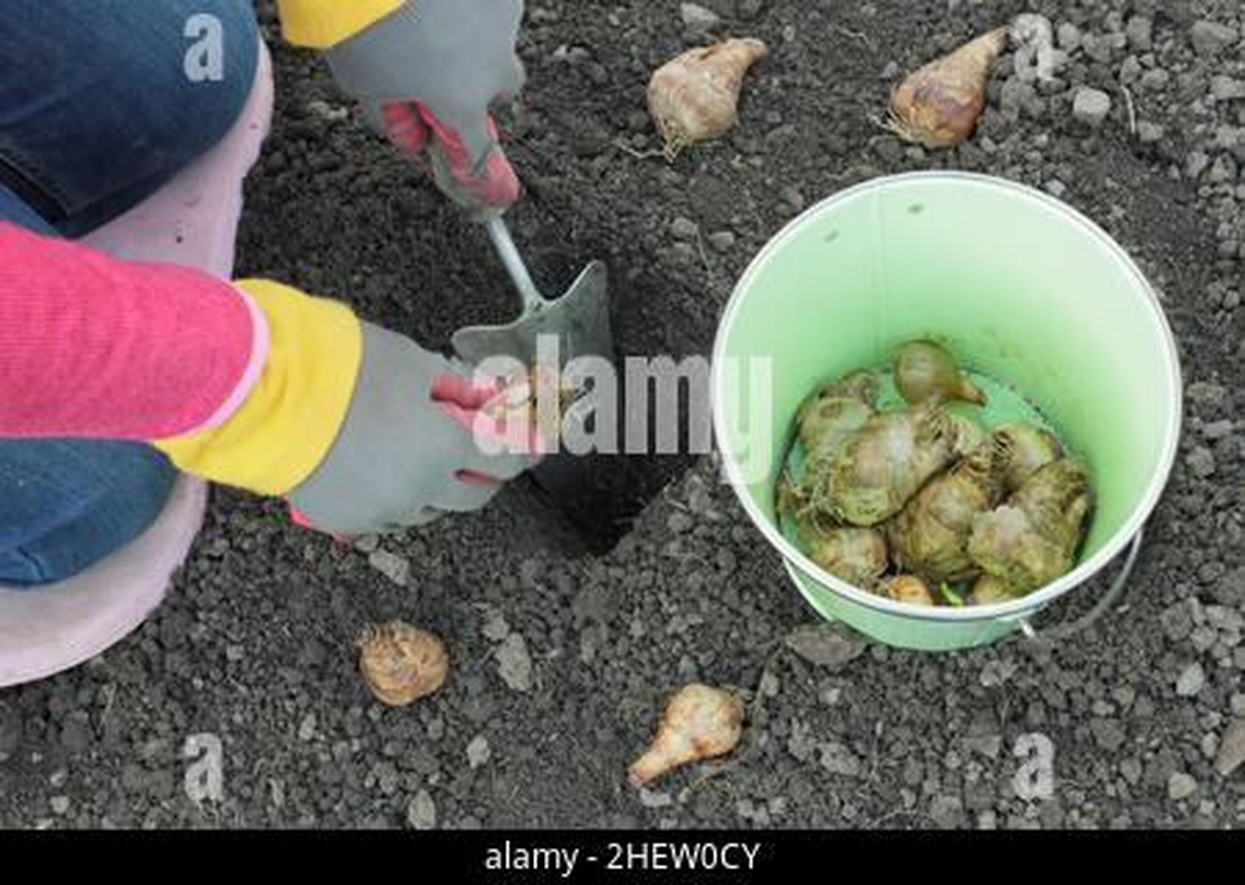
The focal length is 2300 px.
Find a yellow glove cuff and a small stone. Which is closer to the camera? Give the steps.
Yellow glove cuff: pixel (283, 396), depth: about 108.8 cm
Small stone: pixel (825, 645), depth: about 131.7 cm
Depths: 108.8 < 131.7
Closer: yellow glove cuff
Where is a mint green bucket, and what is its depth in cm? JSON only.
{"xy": [994, 327], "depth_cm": 136.7}
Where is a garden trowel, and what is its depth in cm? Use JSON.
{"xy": [571, 341], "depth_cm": 139.5}
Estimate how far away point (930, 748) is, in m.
1.310
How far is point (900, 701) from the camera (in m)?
1.319
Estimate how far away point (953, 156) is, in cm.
140.9
